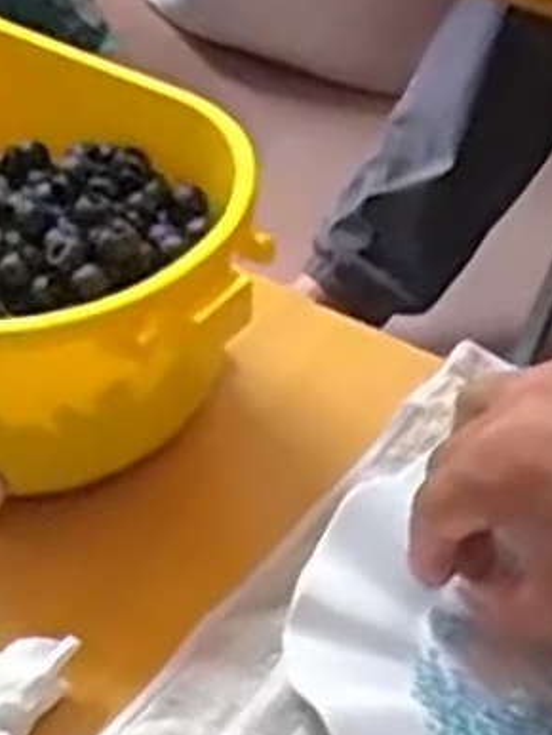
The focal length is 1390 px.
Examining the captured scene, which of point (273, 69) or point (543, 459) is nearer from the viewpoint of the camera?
point (543, 459)

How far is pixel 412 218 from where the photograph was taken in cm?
121.4

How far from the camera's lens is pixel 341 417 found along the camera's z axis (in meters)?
0.58

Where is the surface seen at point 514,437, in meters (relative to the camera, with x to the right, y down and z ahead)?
(0.068, 0.020, 0.410)

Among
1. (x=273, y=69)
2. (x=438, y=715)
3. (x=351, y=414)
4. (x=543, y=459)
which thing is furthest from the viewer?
(x=273, y=69)

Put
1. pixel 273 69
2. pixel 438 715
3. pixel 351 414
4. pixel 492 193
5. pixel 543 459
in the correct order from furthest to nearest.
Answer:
pixel 273 69 → pixel 492 193 → pixel 351 414 → pixel 438 715 → pixel 543 459

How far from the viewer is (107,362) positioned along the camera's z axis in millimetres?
467

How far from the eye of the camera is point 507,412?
1.376ft

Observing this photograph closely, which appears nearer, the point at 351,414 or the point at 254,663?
the point at 254,663

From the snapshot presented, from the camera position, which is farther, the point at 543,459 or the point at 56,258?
the point at 56,258

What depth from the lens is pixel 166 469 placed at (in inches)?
23.33

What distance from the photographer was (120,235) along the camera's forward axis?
519mm

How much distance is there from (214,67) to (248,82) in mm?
48

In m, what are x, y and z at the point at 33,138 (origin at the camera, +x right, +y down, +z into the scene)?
(-0.104, -0.098, 0.597)

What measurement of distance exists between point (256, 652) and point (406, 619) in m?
0.05

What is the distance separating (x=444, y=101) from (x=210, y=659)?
794 millimetres

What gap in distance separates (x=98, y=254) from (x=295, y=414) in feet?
0.39

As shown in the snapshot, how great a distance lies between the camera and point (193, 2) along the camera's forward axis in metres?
1.79

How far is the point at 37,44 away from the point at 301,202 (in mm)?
1357

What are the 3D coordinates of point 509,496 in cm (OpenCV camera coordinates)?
(6.7, 3.7, 40.9)

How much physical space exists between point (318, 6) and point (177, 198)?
123.2 cm

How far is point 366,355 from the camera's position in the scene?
0.60 m

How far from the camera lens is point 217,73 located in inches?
72.52
